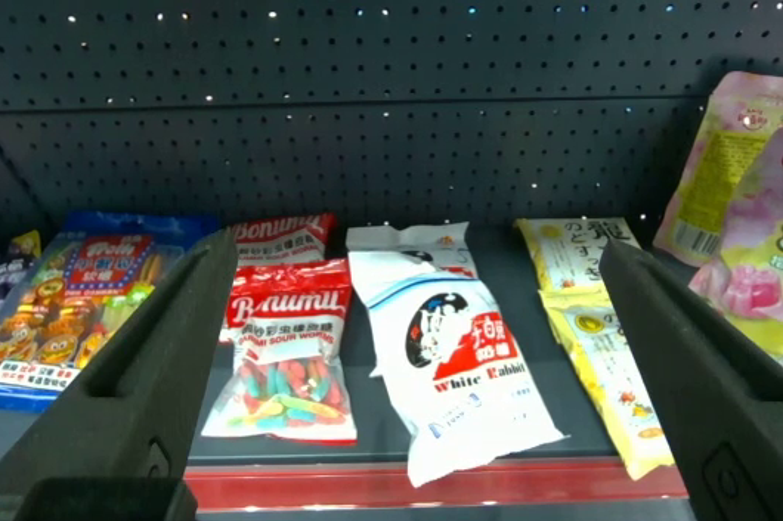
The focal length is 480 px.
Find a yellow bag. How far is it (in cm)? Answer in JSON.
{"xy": [602, 340], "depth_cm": 45.4}
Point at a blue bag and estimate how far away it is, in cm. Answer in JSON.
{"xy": [62, 301], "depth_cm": 46.3}
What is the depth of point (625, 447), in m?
0.392
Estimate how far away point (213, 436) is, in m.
0.403
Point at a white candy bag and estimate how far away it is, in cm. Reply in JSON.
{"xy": [461, 354], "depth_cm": 41.4}
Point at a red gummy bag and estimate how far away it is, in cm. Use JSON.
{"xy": [284, 354], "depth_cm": 43.4}
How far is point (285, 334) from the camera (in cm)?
44.6
